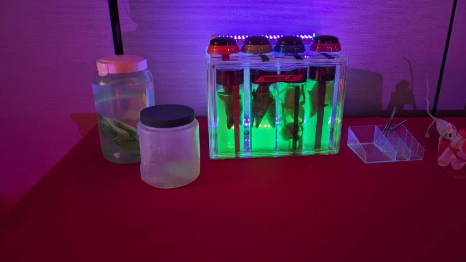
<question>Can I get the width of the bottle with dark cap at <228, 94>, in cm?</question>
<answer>~6.0 cm</answer>
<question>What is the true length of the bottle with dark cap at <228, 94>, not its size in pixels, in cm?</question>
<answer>~25.1 cm</answer>
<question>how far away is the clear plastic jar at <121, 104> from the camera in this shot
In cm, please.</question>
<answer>~106.0 cm</answer>
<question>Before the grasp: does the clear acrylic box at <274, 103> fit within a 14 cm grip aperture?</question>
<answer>no</answer>
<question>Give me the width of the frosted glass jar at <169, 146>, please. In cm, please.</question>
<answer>~11.8 cm</answer>
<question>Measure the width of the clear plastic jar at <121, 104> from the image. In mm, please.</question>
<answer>~132 mm</answer>
